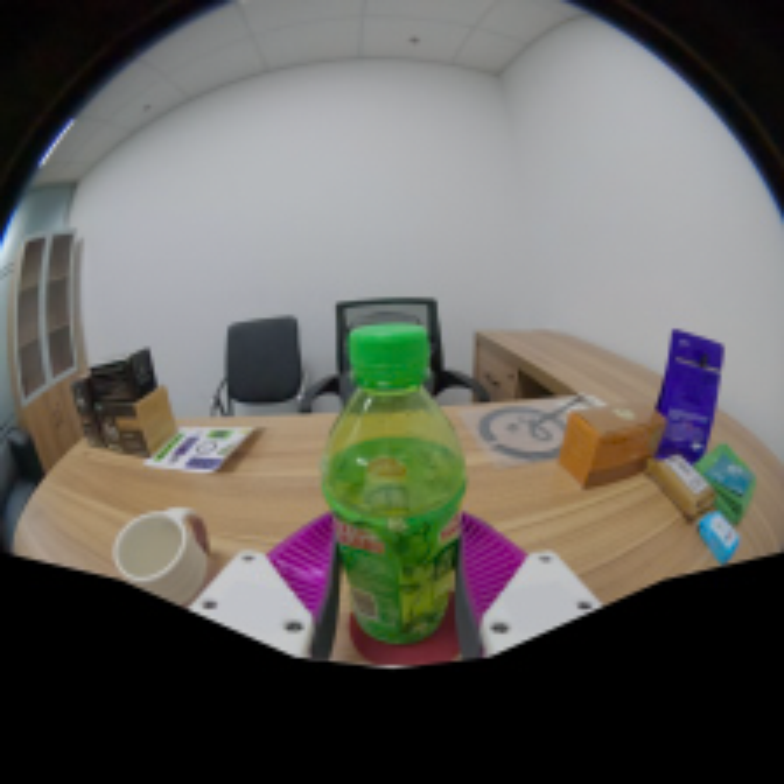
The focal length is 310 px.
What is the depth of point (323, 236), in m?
1.376
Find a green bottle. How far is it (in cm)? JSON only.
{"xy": [397, 491], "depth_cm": 9.7}
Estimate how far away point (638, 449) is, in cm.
28.0
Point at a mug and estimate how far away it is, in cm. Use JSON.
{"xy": [162, 547], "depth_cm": 16.3}
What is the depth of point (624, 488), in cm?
27.5
